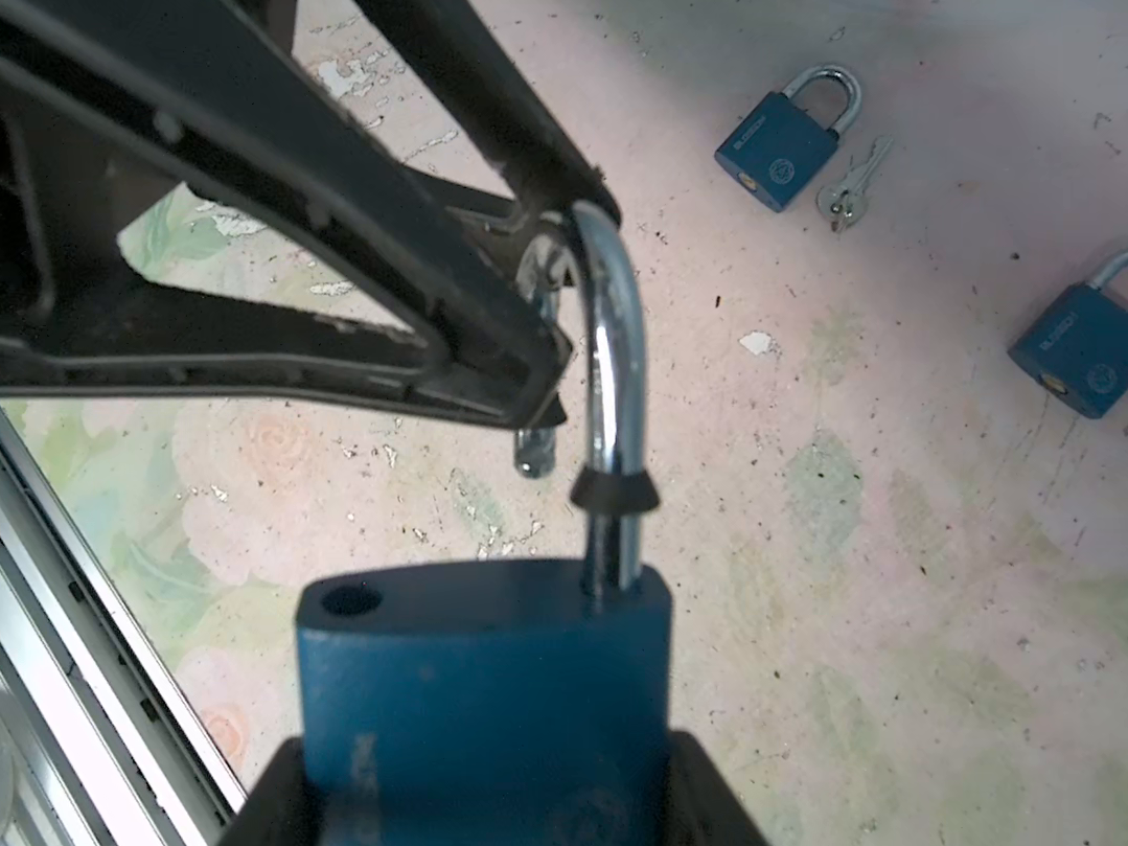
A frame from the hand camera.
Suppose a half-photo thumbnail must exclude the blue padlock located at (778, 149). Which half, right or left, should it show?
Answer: left
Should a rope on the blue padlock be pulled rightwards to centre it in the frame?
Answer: no
